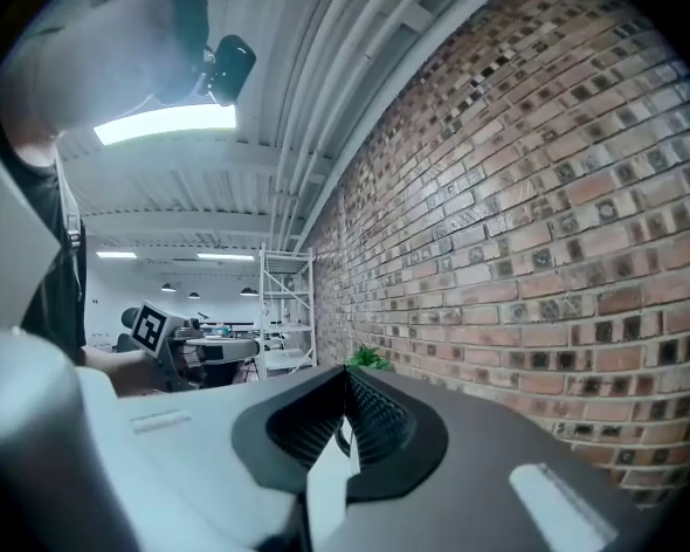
- Find the depth of the point at x=199, y=304. [metres]
= 3.78
- Need to know how much deeper the point at x=200, y=297 is than the point at x=298, y=364. [metres]
= 1.97
- Work out whether the shelving at pixel x=285, y=317 or the point at x=435, y=378 is the more distant one.
= shelving at pixel x=285, y=317
- The point at x=221, y=174 or the point at x=450, y=205, farther from camera?
= point at x=221, y=174
